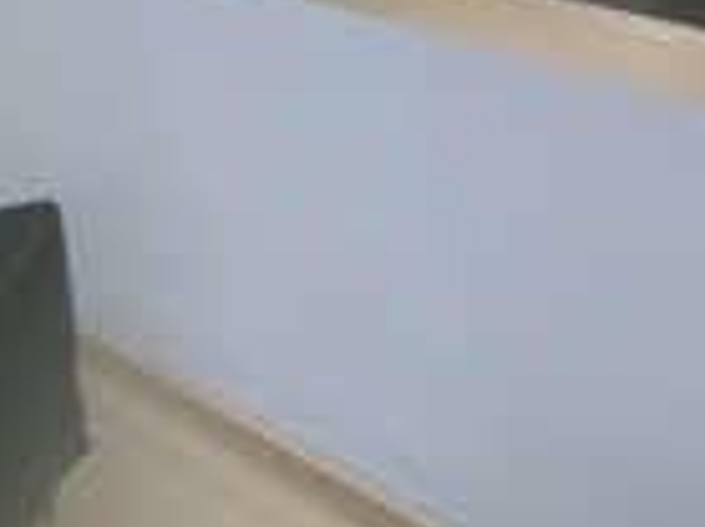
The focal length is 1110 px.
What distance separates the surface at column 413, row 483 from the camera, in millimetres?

309mm

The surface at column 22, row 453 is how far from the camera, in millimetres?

87mm

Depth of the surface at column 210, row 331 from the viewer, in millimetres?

371mm

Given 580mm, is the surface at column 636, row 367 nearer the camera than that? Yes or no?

yes

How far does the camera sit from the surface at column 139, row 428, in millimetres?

336mm

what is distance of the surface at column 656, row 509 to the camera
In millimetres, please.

289mm

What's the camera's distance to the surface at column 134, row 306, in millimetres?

388mm

